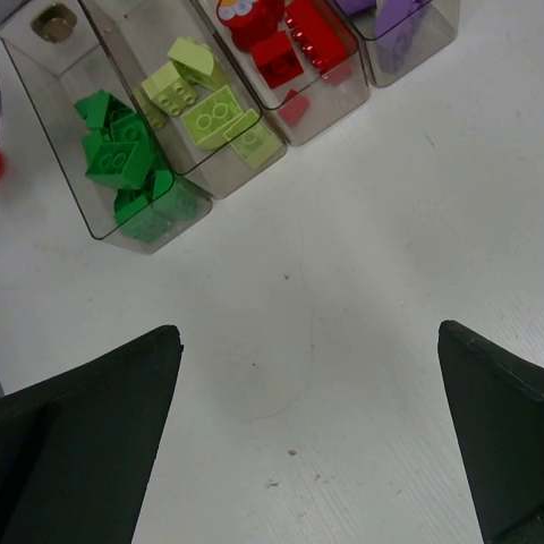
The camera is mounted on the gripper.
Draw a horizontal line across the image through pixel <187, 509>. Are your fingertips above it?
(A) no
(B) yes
B

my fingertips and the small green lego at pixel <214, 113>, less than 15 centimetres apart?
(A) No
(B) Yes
A

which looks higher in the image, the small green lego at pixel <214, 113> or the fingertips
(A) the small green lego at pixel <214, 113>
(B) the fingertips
A

